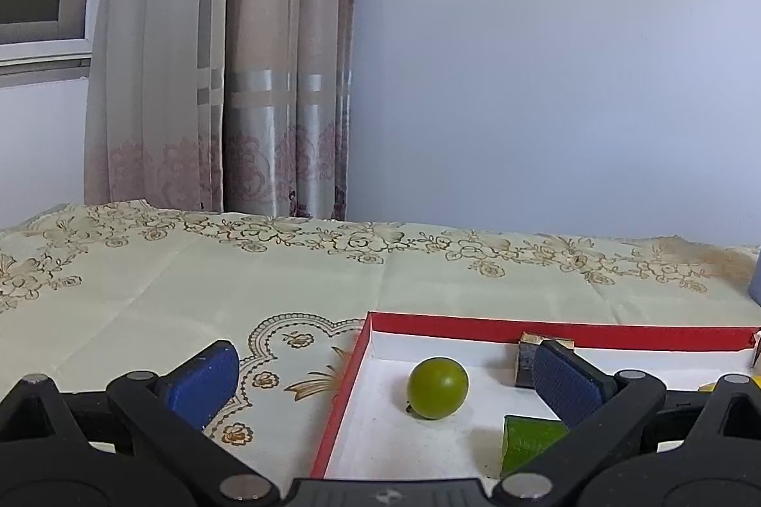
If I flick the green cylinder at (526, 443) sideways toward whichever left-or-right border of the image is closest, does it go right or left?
right

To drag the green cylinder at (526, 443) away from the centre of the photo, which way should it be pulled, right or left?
right

